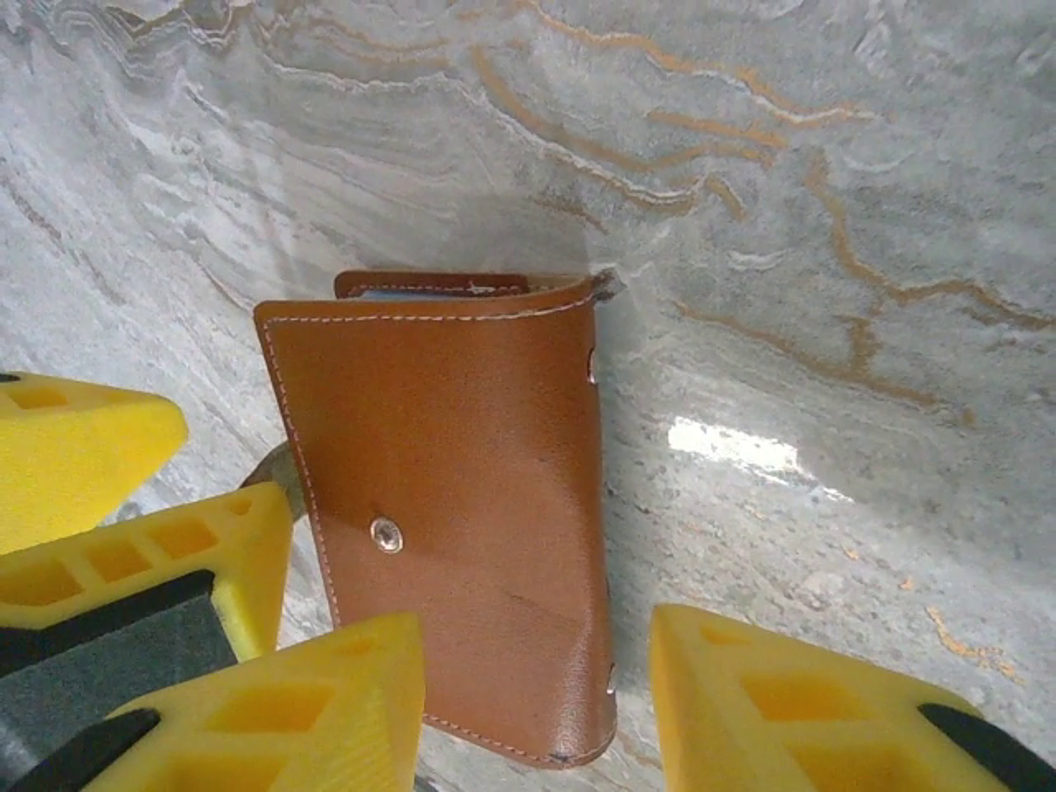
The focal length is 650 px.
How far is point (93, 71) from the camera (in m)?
0.214
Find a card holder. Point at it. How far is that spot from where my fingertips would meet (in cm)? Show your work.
Where the fingertips would meet: at (537, 640), depth ≈ 9.3 cm
Card holder: at (438, 395), depth ≈ 12.1 cm
Ahead = object depth − fingertip depth = 12.1 − 9.3 = 2.8 cm
Right of the fingertips ≈ -1.8 cm
Down from the fingertips ≈ -3.6 cm
Distance = √(ahead² + right² + down²) = √(2.8² + (-1.8)² + (-3.6)²) = 4.9 cm
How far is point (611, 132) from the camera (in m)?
0.110
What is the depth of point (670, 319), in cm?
11.5
